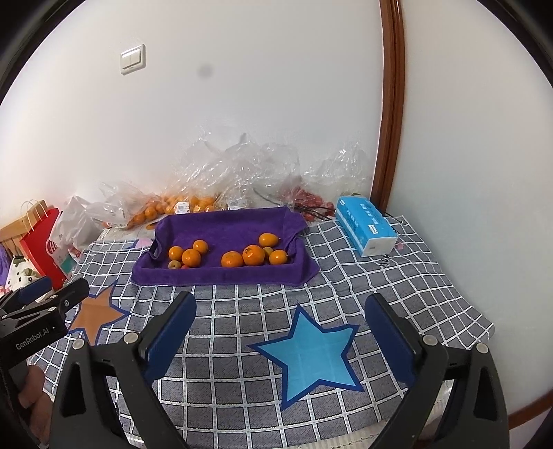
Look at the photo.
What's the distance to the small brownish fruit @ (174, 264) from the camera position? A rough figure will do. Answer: Approx. 0.39 metres.
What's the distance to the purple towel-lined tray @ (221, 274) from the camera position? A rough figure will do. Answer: Approx. 0.37 metres.
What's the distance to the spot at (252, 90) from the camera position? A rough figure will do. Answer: Approx. 0.49 metres.
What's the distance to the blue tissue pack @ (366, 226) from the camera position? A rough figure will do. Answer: Approx. 0.43 metres.
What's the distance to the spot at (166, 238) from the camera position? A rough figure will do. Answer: Approx. 0.47 metres.
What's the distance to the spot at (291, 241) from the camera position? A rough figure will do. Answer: Approx. 0.44 metres.
